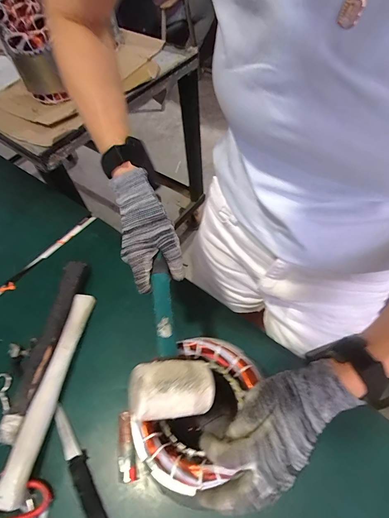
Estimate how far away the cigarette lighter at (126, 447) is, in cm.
42.0
